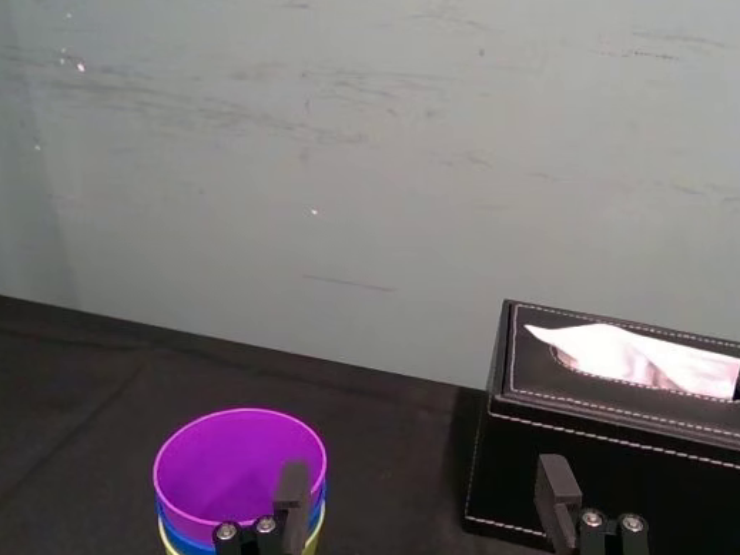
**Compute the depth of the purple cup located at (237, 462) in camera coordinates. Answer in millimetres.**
roughly 244 millimetres

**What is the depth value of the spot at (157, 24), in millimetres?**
roughly 678 millimetres

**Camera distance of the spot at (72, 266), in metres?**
roughly 0.849 metres

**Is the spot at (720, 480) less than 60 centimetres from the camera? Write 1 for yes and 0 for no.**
1

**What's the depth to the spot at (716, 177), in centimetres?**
roughly 58.4 centimetres

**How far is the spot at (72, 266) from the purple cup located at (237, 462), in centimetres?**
roughly 72.4 centimetres

